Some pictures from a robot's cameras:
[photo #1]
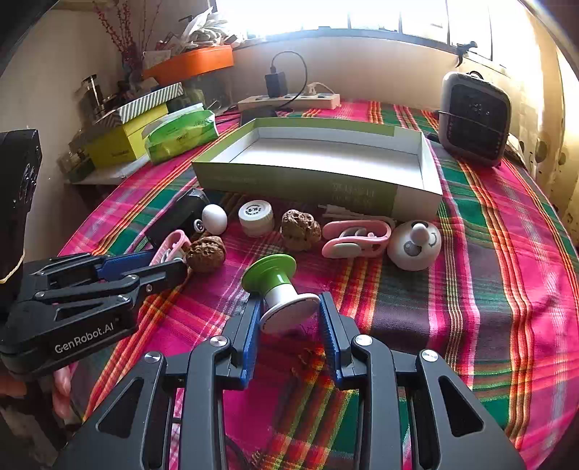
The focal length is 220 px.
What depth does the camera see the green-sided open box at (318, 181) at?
17.1 cm

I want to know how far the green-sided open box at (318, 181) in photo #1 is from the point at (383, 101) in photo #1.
52.8 cm

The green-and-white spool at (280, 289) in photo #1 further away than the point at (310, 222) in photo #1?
no

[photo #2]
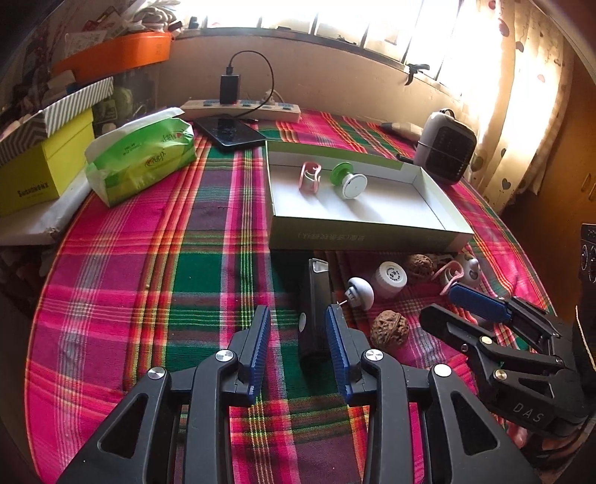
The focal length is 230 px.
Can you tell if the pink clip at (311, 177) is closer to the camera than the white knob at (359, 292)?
no

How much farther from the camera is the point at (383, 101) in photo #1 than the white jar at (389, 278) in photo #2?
31.9 cm

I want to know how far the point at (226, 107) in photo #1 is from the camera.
58.1 cm

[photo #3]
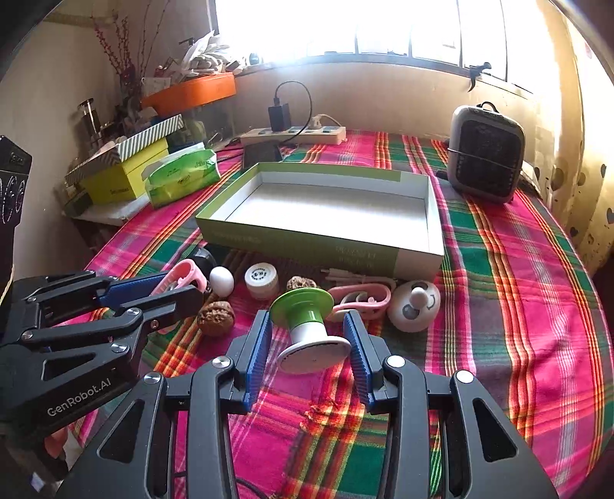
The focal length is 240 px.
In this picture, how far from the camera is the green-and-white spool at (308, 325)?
10.2 cm

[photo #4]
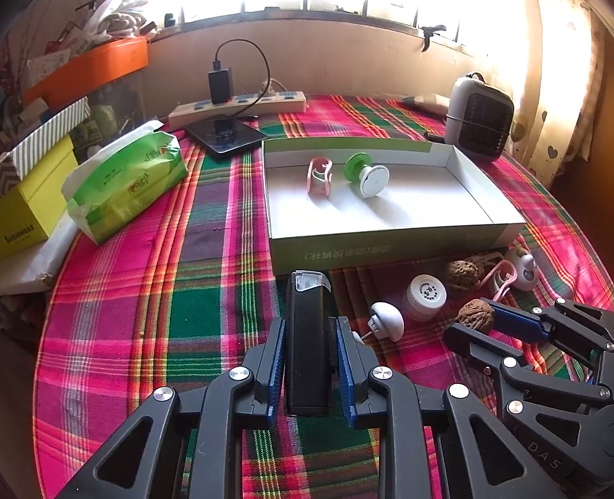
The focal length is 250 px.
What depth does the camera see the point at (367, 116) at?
41.5 cm

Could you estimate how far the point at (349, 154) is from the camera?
26.4 cm

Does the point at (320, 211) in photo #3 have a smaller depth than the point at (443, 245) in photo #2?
no

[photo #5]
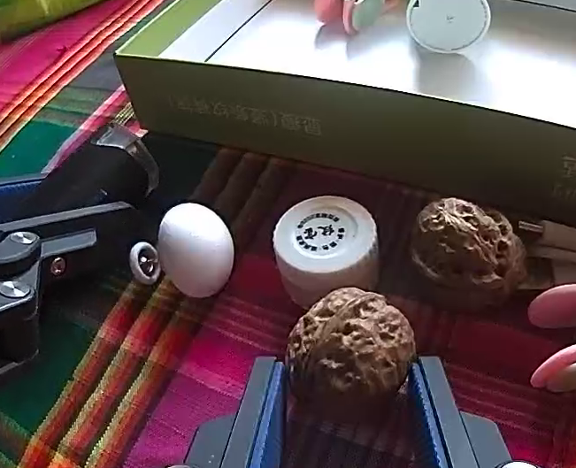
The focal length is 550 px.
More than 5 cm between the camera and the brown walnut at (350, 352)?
yes

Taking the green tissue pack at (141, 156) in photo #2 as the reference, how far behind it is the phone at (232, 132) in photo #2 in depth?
12.1 cm

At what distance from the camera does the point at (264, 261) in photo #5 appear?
15.9 cm

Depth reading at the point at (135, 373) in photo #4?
11.9 cm

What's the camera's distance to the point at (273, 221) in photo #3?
27.0 cm

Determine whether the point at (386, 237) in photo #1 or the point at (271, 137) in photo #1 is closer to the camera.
the point at (386, 237) in photo #1

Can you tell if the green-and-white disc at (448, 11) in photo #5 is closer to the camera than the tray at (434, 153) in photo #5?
no

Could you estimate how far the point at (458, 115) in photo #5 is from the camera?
13.5 cm

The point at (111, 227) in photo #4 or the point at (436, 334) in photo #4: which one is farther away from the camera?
the point at (111, 227) in photo #4

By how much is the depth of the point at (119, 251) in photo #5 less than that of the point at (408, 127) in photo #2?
33.5 cm

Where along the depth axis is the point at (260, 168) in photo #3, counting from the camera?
32.8 cm

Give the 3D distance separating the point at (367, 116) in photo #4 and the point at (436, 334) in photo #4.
40.7 cm

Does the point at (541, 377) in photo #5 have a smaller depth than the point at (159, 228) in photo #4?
yes

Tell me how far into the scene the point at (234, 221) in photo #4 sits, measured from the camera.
21.0 cm

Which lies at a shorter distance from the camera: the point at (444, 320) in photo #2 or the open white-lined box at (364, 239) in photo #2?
the point at (444, 320) in photo #2

